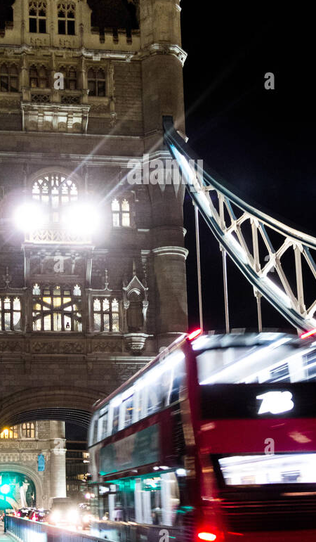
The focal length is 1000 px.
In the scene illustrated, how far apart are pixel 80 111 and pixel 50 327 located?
9.10 metres

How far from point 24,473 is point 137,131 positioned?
113 ft

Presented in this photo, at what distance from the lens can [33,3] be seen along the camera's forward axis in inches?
1727

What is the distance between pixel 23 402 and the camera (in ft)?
130

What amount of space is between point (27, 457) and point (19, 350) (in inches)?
1236

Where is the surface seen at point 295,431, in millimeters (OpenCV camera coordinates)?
(1743, 2017, 12756)

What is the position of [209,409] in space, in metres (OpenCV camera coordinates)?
(0.66, 1.75, 12.82)

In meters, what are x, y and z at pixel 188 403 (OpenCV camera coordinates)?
(0.40, 1.70, 13.07)

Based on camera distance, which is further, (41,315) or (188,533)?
(41,315)

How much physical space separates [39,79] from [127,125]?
4.27 meters

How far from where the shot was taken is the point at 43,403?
131 feet

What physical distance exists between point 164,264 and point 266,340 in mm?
27049

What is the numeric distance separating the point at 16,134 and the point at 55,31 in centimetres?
537

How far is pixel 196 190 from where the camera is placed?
40612 millimetres

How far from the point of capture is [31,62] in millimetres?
42636

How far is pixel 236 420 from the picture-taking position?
12737 millimetres

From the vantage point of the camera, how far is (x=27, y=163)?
4118cm

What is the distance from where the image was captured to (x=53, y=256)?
4067 centimetres

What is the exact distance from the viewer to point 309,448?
12.7 m

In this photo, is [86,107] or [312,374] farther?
[86,107]

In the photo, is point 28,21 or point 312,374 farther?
point 28,21
